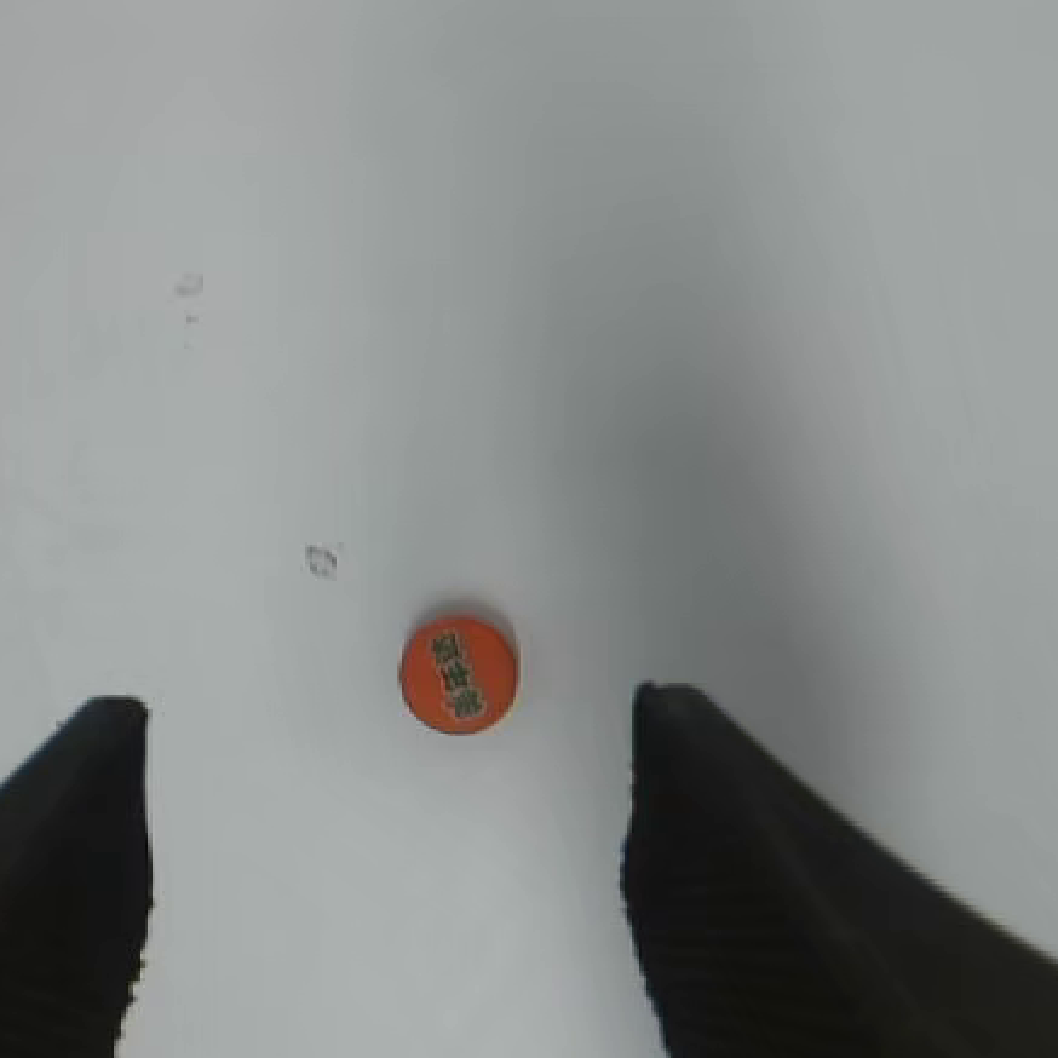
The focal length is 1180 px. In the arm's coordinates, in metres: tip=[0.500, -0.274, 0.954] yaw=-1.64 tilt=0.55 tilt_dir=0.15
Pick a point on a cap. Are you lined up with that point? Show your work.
Cap: at (458, 671)
Spot straight below the gripper: (468, 719)
Error right in the picture: about -0.002 m
Error up in the picture: about 0.011 m
Picture right, in the arm's axes = (cos(yaw), sin(yaw)) = (cos(-1.64), sin(-1.64)) = (-0.069, -0.998)
Picture up, in the arm's axes = (-sin(yaw), cos(yaw)) = (0.998, -0.069)
Move = error right * picture right + error up * picture up = -0.002 * (-0.069, -0.998) + 0.011 * (0.998, -0.069) = (0.011, 0.001) m
New position = tip + move = (0.500, -0.274) + (0.011, 0.001) = (0.511, -0.273) m
Distance to move = sqrt(0.011^2 + 0.001^2) = 0.011 m
Lined up (within 0.02 m)? 0.011 < 0.02, so yes
